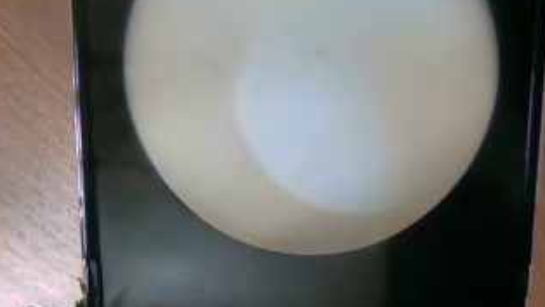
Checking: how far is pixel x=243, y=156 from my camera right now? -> 8.4cm
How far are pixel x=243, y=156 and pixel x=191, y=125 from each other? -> 0.9cm
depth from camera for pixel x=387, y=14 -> 8.0cm
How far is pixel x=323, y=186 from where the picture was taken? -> 8.5cm
